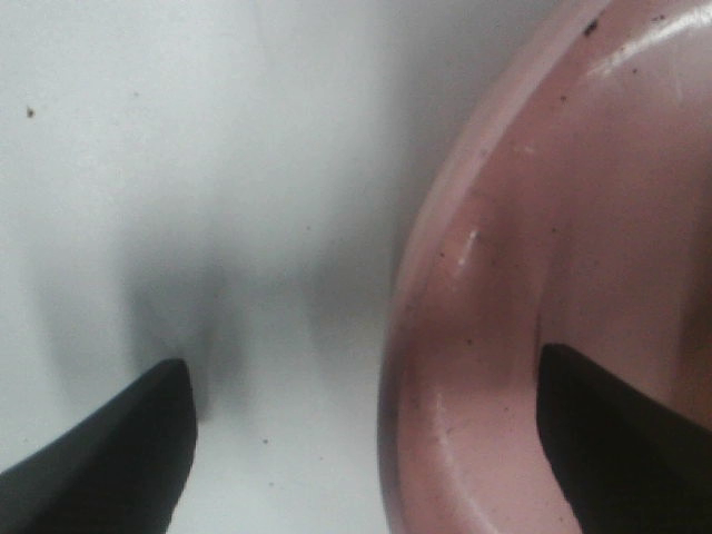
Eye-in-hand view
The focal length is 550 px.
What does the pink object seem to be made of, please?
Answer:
It seems to be made of smooth, slightly glossy plastic, though this can't be confirmed from the photo.
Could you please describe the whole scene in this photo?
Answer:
A pink, rounded dish-like object with a raised rim lies on a pale, whitish surface marked with small dark specks. Two dark, blurred gripper fingers reach in from the bottom corners, and soft shadows fall across the surface.
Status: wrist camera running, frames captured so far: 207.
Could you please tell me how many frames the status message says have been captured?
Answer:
207 frames
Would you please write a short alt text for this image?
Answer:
Close-up from a gripper camera of a curved pink rim against a pale, speckled surface.
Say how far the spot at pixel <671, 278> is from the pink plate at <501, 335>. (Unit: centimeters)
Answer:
It comes to 3.9 cm.
